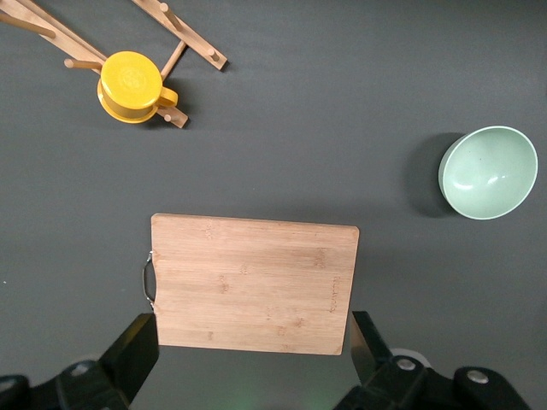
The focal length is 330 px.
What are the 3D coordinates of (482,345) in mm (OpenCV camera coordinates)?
(377, 250, 599)

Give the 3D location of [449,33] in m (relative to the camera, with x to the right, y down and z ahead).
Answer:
(0.247, -0.250, 0.469)

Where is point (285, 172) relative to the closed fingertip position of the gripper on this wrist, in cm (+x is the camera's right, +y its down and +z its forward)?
(2.6, -11.8, 35.3)

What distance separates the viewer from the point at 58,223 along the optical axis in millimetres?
533

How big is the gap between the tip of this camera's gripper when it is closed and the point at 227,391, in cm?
54.0

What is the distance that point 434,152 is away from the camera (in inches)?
20.13

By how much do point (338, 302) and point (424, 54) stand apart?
0.41 meters

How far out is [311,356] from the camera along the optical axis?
0.60 m

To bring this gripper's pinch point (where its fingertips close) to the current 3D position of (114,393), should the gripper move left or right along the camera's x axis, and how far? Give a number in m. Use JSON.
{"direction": "left", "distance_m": 0.033}

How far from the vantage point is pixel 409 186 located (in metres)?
0.52

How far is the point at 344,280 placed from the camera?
1.809 ft

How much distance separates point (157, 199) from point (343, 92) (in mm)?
329

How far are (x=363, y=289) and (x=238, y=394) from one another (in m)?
0.31

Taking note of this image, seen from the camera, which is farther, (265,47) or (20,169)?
(20,169)

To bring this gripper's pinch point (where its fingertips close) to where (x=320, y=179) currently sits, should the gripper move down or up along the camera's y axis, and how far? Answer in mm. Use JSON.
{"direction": "up", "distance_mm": 107}

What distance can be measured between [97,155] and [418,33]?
50.7 centimetres

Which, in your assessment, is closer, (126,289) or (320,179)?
(320,179)

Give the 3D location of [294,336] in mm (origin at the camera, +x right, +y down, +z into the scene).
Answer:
(32, 224, 577)

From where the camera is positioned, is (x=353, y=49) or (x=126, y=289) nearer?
(x=353, y=49)

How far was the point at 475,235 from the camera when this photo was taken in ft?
1.79

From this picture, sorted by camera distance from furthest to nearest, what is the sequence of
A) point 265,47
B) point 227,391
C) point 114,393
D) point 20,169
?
1. point 227,391
2. point 20,169
3. point 265,47
4. point 114,393

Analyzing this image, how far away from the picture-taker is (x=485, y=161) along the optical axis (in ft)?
1.66

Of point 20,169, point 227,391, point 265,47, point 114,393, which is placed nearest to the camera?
point 114,393

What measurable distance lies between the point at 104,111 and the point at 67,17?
5.14 inches

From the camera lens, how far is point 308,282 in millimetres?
552

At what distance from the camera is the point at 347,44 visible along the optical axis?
47.2 cm

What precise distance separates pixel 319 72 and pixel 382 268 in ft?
1.09
